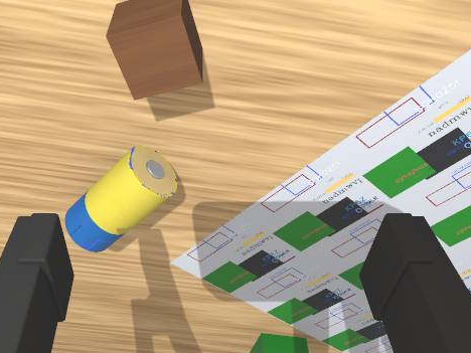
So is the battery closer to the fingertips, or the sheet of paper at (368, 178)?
the battery
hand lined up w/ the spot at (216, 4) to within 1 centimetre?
no
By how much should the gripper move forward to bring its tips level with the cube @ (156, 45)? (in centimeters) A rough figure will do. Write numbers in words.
six centimetres
